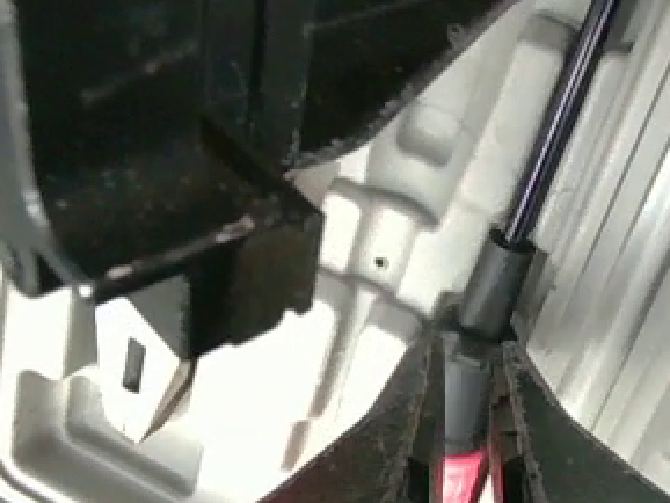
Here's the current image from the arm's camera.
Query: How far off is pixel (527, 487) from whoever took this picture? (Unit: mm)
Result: 85 mm
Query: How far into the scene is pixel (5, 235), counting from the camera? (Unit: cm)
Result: 5.9 cm
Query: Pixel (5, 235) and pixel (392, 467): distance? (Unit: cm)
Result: 4.8 cm
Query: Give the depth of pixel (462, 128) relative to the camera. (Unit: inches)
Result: 6.4 in
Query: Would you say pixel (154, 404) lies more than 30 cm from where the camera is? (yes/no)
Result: no
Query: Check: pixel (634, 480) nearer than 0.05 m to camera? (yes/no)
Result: no
